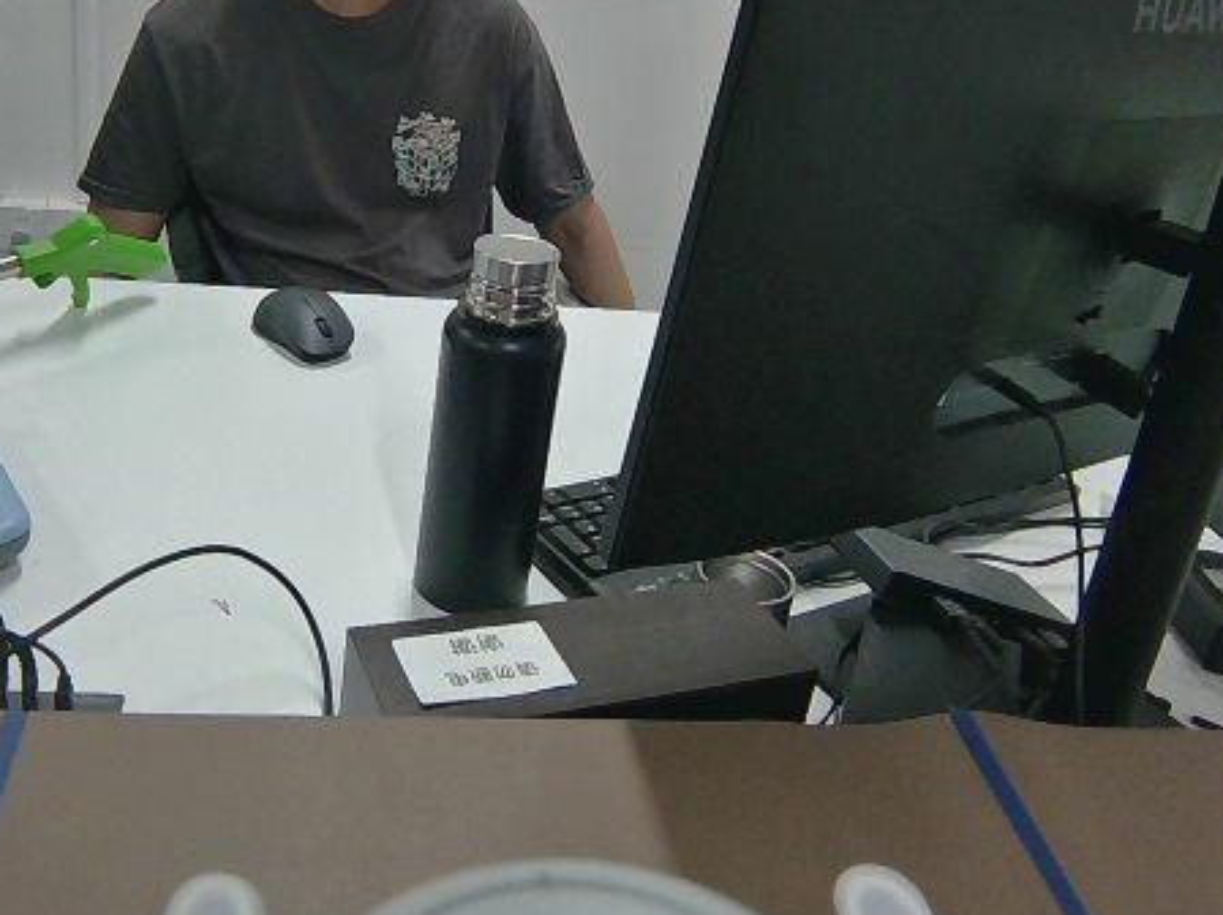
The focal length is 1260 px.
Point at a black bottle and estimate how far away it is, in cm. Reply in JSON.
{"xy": [499, 368], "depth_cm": 69.0}
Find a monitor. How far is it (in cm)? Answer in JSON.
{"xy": [990, 72], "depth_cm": 52.8}
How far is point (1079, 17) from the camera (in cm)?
54.0
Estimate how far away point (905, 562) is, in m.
0.732
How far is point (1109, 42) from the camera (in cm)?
55.7
